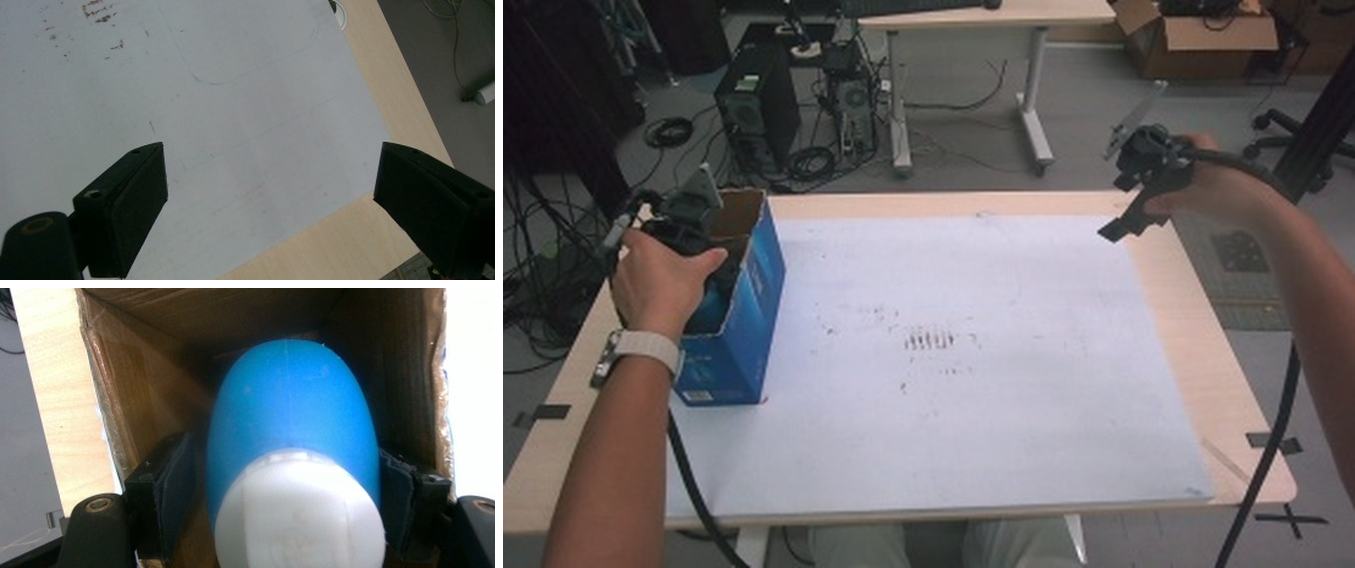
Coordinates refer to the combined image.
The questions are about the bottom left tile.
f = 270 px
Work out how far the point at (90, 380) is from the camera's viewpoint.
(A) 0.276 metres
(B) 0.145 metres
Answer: A
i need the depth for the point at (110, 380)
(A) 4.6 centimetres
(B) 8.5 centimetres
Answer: B
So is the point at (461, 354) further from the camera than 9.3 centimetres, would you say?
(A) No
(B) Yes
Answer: B
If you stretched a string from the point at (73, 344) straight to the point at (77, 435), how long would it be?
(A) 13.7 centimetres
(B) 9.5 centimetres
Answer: B
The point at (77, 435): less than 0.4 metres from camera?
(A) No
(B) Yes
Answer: B
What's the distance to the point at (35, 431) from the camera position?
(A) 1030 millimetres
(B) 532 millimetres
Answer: A
